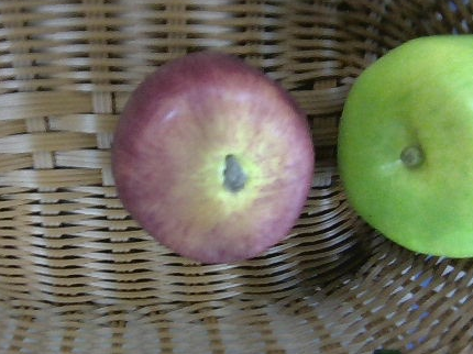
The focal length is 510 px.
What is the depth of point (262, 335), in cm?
24.4
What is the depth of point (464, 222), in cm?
17.4
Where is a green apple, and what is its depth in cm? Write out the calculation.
Location: (430, 150)
Opposite edges: (431, 36), (431, 253)
Size in pixels = 253 − 36 = 217 px
True size ≈ 7.8 cm
Depth = focal length × true size ÷ size in pixels = 510 × 7.8 ÷ 217 = 18.3 cm
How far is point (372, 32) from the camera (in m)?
0.227
